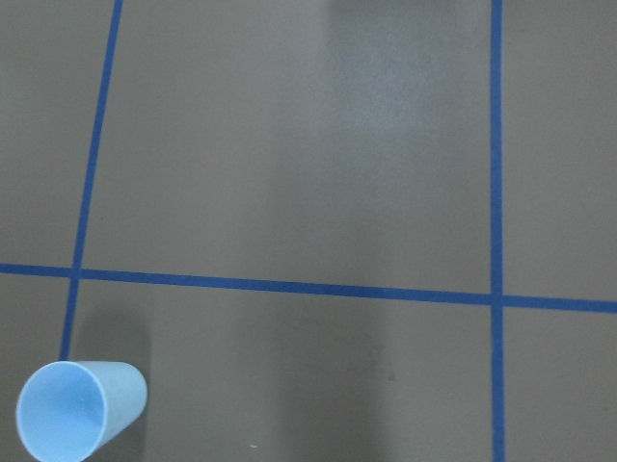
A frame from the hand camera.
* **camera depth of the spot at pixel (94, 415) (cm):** 41.6
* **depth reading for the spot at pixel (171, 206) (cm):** 44.2
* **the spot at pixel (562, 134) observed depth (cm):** 40.1
